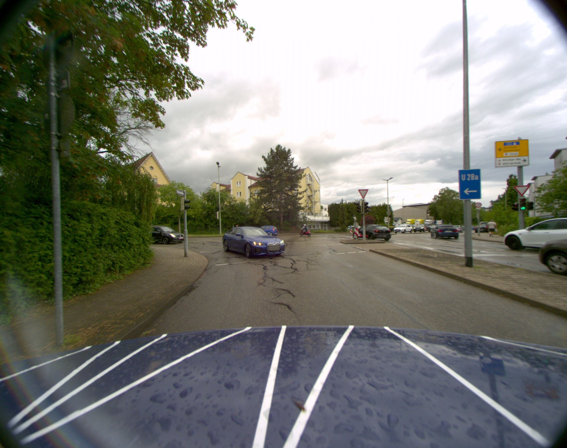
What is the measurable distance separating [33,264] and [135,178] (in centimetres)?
387

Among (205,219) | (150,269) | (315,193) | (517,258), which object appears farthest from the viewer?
(315,193)

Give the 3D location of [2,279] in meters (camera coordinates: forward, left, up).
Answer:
(2.95, 4.18, -0.79)

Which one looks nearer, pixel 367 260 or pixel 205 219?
pixel 367 260

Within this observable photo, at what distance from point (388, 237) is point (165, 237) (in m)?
18.1

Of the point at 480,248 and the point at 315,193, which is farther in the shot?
the point at 315,193

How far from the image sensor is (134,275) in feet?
20.6

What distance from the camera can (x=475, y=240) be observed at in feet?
60.3

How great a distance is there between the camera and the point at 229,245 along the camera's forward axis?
1111 cm

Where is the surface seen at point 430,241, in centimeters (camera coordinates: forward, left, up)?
(1652, -1211, -130)

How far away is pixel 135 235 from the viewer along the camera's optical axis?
6.42 meters

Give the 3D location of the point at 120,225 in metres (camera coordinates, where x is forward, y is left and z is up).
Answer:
(5.70, 4.71, 0.02)

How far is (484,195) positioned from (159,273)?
10.2 m

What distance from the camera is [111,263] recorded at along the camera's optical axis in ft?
17.7

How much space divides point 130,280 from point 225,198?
3116 centimetres

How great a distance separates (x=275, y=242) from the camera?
31.3 ft

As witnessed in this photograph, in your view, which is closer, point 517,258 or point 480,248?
point 517,258

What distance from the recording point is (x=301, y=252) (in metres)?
11.2

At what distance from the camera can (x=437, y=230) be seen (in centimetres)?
1919

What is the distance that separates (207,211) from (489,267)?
3412 cm

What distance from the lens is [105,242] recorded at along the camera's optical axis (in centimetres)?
496

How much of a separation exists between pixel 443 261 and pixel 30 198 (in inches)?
464

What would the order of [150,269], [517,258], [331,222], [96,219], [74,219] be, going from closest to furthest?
[74,219] → [96,219] → [150,269] → [517,258] → [331,222]
